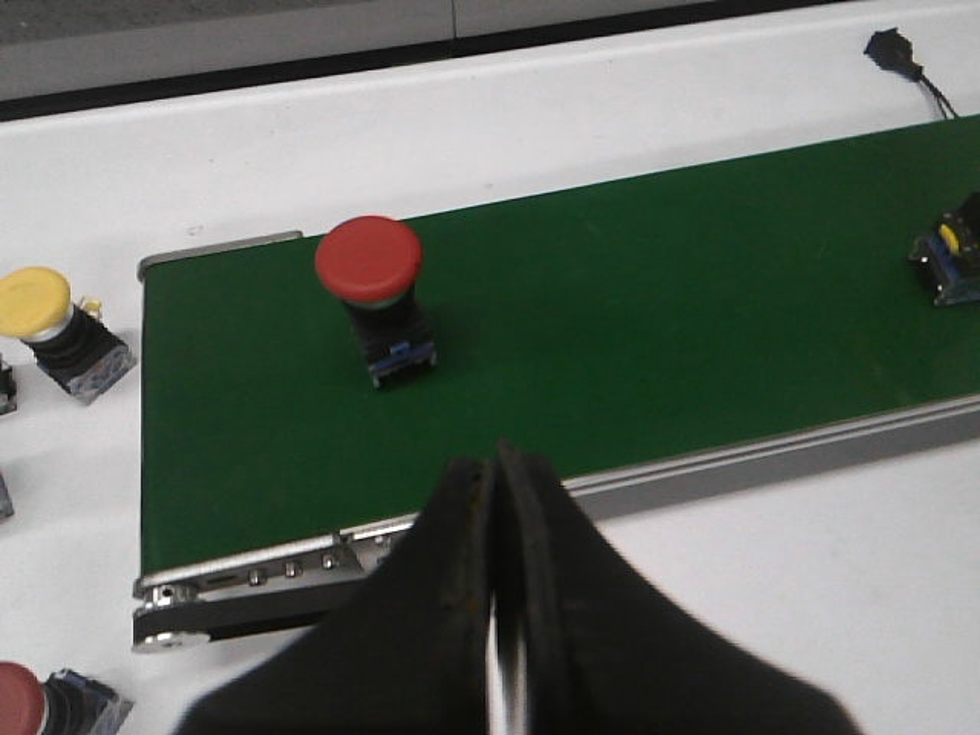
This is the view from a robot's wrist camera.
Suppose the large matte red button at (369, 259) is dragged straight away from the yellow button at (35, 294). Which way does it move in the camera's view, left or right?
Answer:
Right.
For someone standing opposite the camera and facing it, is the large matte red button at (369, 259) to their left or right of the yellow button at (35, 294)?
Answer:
Left.
